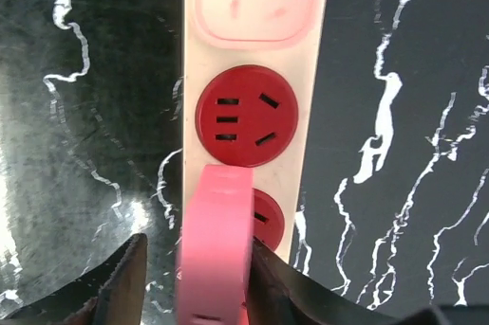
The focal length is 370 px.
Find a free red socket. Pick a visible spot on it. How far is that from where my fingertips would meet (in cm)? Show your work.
Where the fingertips would meet: at (193, 243), depth ≈ 14.9 cm
Free red socket: at (247, 115), depth ≈ 12.9 cm
Ahead = object depth − fingertip depth = 12.9 − 14.9 = -2.0 cm
Right of the fingertips ≈ 1.9 cm
Down from the fingertips ≈ -4.7 cm
Distance = √(ahead² + right² + down²) = √((-2.0)² + 1.9² + (-4.7)²) = 5.4 cm
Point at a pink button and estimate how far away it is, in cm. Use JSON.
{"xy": [255, 7], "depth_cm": 10.8}
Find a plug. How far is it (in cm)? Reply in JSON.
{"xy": [213, 286], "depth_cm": 10.3}
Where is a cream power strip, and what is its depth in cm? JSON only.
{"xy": [195, 78], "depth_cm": 12.8}
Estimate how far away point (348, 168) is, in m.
0.179
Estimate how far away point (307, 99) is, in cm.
13.1
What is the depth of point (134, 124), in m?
0.160
